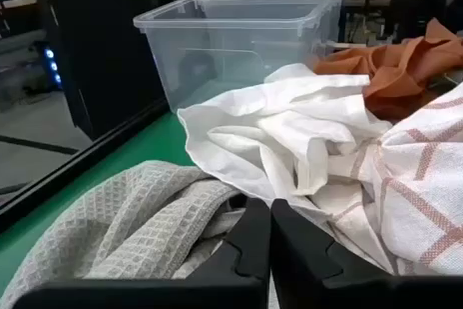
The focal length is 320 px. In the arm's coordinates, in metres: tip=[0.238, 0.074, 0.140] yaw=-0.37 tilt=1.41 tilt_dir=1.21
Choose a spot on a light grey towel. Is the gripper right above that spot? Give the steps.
Light grey towel: at (155, 195)
Spot straight below the gripper: below the picture
Offset right in the picture ≈ -0.070 m
Offset up in the picture ≈ 0.092 m
Picture right, in the arm's axes = (cos(yaw), sin(yaw)) = (cos(-0.37), sin(-0.37)) = (0.932, -0.362)
Picture up, in the arm's axes = (-sin(yaw), cos(yaw)) = (0.362, 0.932)
Move = offset right * picture right + offset up * picture up = -0.070 * (0.932, -0.362) + 0.092 * (0.362, 0.932) = (-0.032, 0.111) m
New position = tip + move = (0.238, 0.074) + (-0.032, 0.111) = (0.206, 0.185) m
Distance to move = sqrt((-0.032)^2 + 0.111^2) = 0.116 m
Lined up (within 0.02 m)? 0.116 >= 0.02, so no
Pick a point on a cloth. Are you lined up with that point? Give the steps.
Cloth: at (425, 190)
Spot straight below the gripper: below the picture
Offset right in the picture ≈ 0.089 m
Offset up in the picture ≈ 0.058 m
Picture right, in the arm's axes = (cos(yaw), sin(yaw)) = (cos(-0.37), sin(-0.37)) = (0.932, -0.362)
Picture up, in the arm's axes = (-sin(yaw), cos(yaw)) = (0.362, 0.932)
Move = offset right * picture right + offset up * picture up = 0.089 * (0.932, -0.362) + 0.058 * (0.362, 0.932) = (0.104, 0.022) m
New position = tip + move = (0.238, 0.074) + (0.104, 0.022) = (0.342, 0.096) m
Distance to move = sqrt(0.104^2 + 0.022^2) = 0.106 m
Lined up (within 0.02 m)? 0.106 >= 0.02, so no
